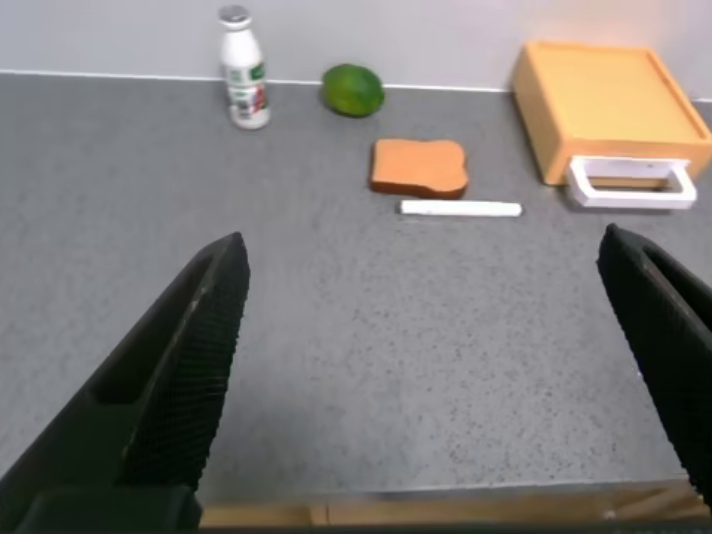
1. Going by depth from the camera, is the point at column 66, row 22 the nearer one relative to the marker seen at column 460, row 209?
no
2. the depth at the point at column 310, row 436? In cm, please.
Maybe 41.0 centimetres.
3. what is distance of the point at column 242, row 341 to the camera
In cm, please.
Its depth is about 46.0 centimetres.
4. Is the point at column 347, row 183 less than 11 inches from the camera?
no
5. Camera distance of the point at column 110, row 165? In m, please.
The point at column 110, row 165 sits about 0.594 metres away.
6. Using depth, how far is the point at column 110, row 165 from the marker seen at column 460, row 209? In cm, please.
About 42.4 centimetres apart.
